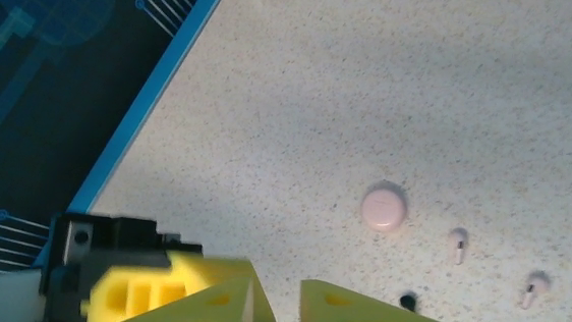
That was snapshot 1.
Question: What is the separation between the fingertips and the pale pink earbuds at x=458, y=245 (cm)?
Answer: 36.5 cm

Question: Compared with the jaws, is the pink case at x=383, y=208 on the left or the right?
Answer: right

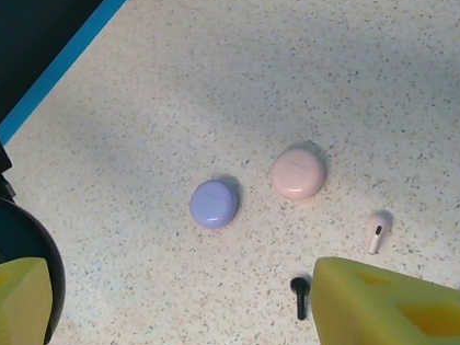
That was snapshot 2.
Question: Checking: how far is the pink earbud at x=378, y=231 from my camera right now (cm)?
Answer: 33.7 cm

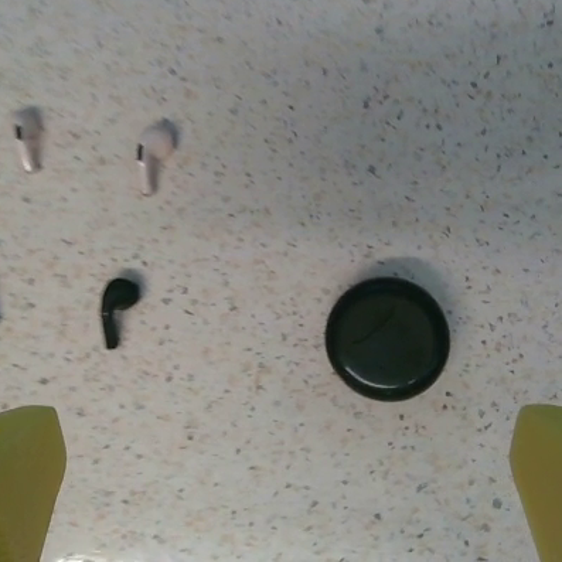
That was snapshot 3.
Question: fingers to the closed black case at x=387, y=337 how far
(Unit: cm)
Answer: 13.1 cm

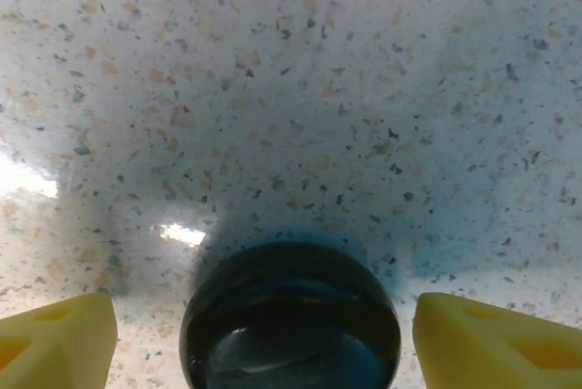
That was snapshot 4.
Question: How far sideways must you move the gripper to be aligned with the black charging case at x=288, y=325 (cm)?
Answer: 0.5 cm to the right

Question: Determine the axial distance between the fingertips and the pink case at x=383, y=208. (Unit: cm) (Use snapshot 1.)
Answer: 29.9 cm

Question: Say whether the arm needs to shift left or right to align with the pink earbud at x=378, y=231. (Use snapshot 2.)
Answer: right

